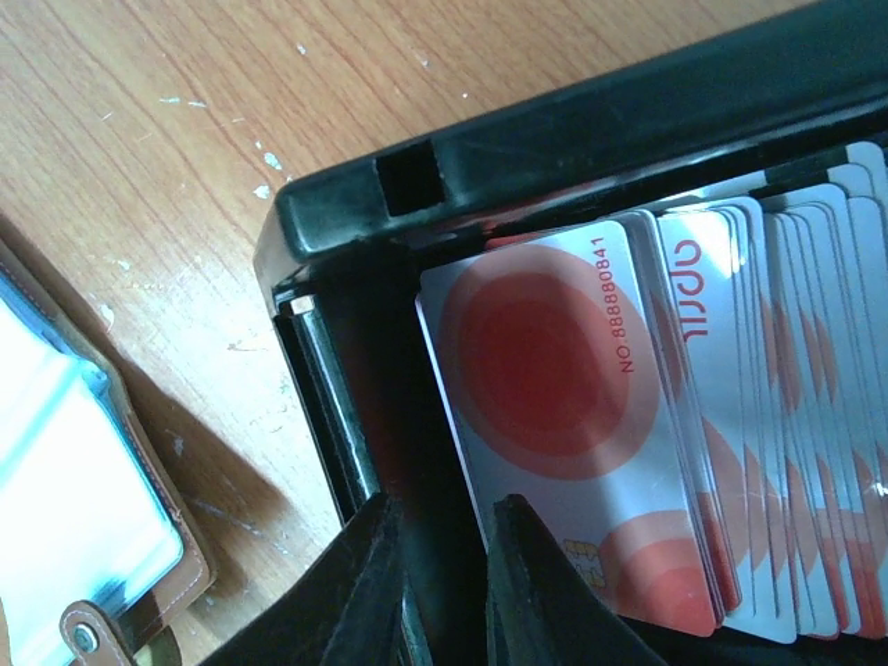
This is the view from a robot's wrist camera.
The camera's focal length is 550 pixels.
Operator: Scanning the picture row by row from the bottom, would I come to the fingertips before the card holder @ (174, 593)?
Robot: No.
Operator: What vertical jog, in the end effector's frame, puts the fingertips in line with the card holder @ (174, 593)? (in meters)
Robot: Down: 0.069 m.
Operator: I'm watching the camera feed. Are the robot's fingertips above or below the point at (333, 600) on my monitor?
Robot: Above.
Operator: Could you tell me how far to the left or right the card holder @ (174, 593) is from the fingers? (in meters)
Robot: Left: 0.082 m.
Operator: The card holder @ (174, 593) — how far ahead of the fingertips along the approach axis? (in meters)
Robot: Roughly 0.034 m.
